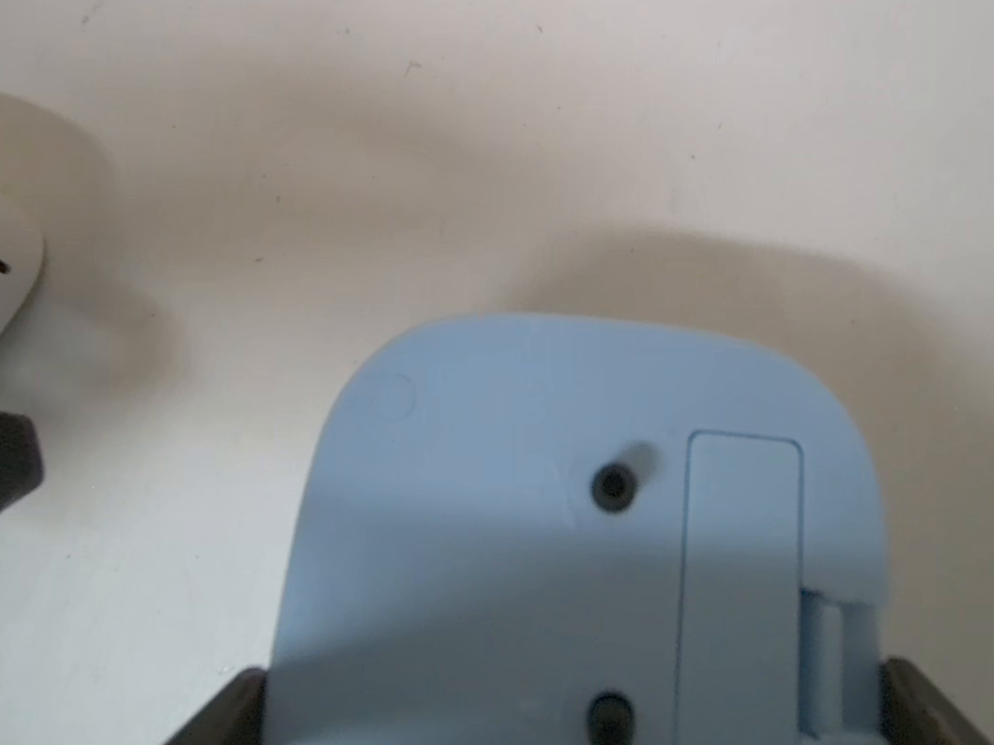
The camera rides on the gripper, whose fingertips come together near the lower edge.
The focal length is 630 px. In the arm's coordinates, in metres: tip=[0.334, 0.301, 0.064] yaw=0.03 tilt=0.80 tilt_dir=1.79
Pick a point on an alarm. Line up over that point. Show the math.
Alarm: at (572, 496)
Going straight down, the gripper lands at: (563, 704)
Offset right in the picture ≈ 0.005 m
Offset up in the picture ≈ 0.027 m
Picture right, in the arm's axes = (cos(yaw), sin(yaw)) = (cos(0.03), sin(0.03)) = (1.000, 0.030)
Picture up, in the arm's axes = (-sin(yaw), cos(yaw)) = (-0.030, 1.000)
Move = offset right · picture right + offset up · picture up = 0.005 · (1.000, 0.030) + 0.027 · (-0.030, 1.000) = (0.004, 0.027) m
New position = tip + move = (0.334, 0.301) + (0.004, 0.027) = (0.338, 0.328) m
Length of the move = √(0.004² + 0.027²) = 0.027 m
Already lined up (within 0.02 m)? 0.027 ≥ 0.02, so no
